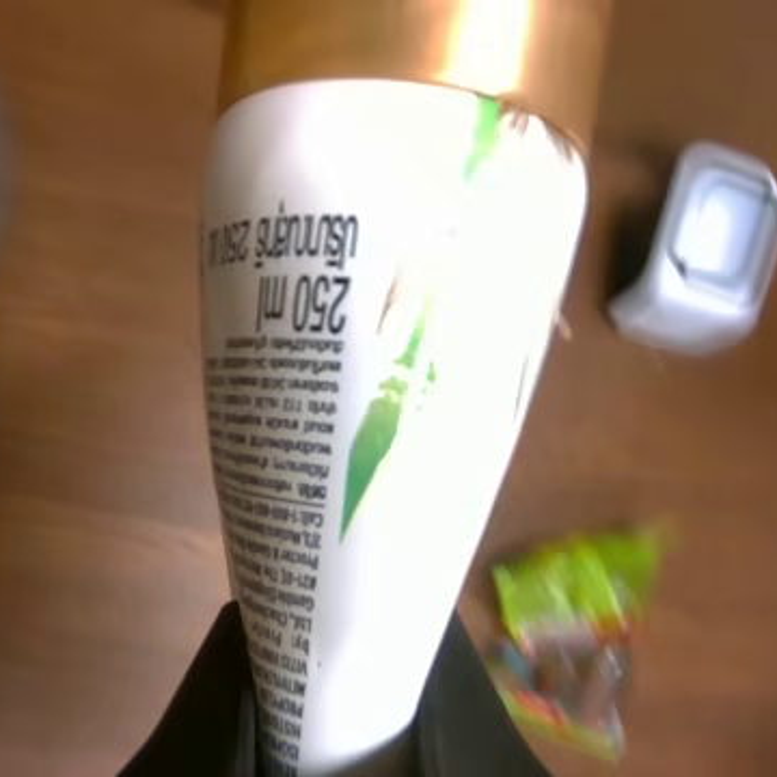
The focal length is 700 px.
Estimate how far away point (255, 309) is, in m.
0.073
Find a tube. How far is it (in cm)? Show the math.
Pixel: (396, 175)
Edges: (204, 359), (528, 399)
Size in pixels = √((528 - 204)² + (399 - 359)²) = 326 px
Actual size ≈ 3.5 cm
Distance = focal length × actual size / size in pixels = 700 × 3.5 / 326 = 7.5 cm
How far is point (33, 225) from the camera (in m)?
0.459
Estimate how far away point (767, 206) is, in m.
0.518
